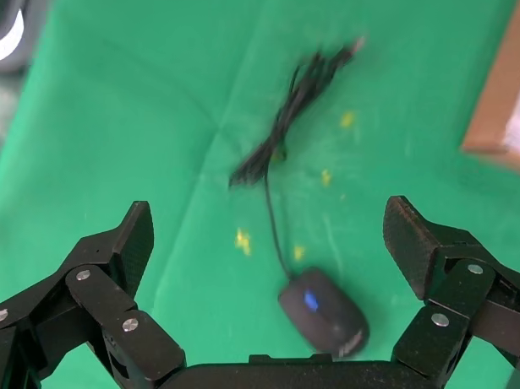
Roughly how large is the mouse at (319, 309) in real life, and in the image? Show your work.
True span ~ 8.5 cm
Edge pixels: (291, 279), (358, 350)
Span in the image = sqrt((358 - 291)**2 + (350 - 279)**2) = 98 px
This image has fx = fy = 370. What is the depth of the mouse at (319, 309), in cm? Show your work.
Depth = focal length * true span / span in the image = 370 * 8.5 / 98 = 32.1 cm
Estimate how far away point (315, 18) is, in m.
0.316
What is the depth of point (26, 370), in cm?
8.2
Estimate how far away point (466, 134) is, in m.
0.365
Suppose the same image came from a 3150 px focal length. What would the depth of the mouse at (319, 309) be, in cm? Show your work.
Depth = focal length * true span / span in the image = 3150 * 8.5 / 98 = 273.2 cm
